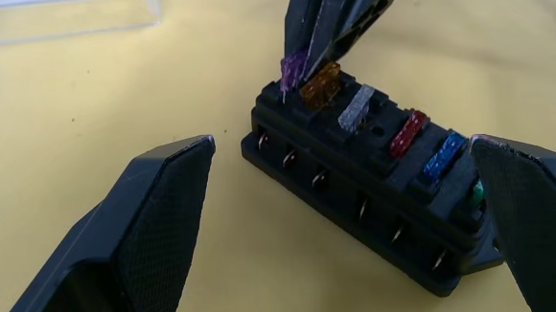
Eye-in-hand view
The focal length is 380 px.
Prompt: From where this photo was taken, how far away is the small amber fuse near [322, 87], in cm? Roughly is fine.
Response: 14

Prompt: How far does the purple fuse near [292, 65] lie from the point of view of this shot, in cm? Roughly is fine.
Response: 14

